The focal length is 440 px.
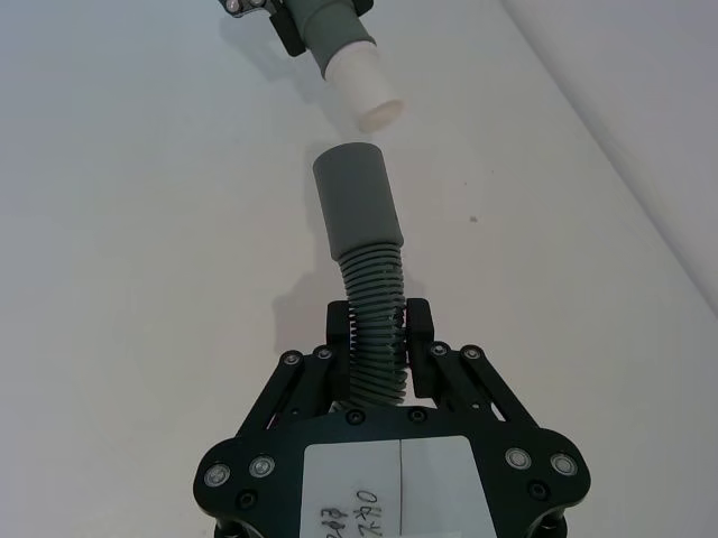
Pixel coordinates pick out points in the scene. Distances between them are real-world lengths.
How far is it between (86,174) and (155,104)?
5.6 cm

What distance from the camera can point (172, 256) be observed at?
0.242 meters

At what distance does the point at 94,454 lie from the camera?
206mm

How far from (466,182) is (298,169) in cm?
13.9

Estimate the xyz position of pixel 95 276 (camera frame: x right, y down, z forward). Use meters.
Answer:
(-0.136, 0.004, 0.229)

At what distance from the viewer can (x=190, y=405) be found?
0.725 feet

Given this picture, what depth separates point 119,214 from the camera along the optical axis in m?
0.239

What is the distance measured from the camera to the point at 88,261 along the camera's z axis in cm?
23.0

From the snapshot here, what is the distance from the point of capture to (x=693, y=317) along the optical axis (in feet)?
1.098

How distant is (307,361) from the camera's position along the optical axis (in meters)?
0.153

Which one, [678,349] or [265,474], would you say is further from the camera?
[678,349]

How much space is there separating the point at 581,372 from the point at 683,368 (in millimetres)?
83

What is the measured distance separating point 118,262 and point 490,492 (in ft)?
0.702

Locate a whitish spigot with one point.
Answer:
[366, 85]

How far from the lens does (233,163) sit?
0.261m

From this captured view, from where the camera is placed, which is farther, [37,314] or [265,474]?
[37,314]

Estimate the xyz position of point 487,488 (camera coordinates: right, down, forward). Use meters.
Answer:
(0.030, 0.049, 0.099)

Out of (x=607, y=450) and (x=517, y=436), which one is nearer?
(x=517, y=436)
